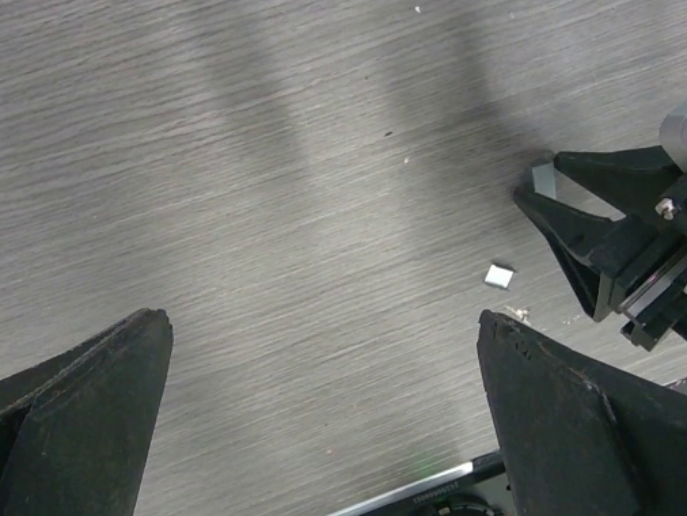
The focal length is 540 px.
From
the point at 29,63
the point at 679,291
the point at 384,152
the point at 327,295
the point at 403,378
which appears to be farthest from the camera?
the point at 403,378

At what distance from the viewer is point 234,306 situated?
29.0cm

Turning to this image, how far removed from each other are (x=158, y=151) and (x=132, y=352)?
0.518ft

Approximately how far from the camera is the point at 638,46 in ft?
0.94

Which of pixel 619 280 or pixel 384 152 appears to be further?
pixel 384 152

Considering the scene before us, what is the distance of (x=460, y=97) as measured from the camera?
0.902ft

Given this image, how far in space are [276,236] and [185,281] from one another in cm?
5.3

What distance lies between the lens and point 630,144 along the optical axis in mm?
305

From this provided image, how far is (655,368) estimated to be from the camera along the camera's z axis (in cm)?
37.3

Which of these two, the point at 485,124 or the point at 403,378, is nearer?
the point at 485,124

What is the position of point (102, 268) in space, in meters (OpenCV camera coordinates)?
(-0.122, 0.005, 0.267)

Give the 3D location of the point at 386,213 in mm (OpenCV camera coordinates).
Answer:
(23, -24, 289)

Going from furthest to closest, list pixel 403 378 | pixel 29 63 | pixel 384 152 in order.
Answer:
pixel 403 378 > pixel 384 152 > pixel 29 63

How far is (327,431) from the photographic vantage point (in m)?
0.33

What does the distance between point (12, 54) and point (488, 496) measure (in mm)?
385

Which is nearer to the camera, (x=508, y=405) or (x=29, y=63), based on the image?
(x=508, y=405)

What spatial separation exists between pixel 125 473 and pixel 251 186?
0.573 feet

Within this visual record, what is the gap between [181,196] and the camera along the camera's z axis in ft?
0.86

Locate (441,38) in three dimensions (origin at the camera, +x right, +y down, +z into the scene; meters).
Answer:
(0.048, -0.108, 0.262)

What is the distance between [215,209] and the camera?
0.882ft

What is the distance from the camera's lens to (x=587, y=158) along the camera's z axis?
26.9 cm

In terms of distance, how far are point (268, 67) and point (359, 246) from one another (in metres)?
0.10

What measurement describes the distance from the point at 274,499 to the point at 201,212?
0.20 m
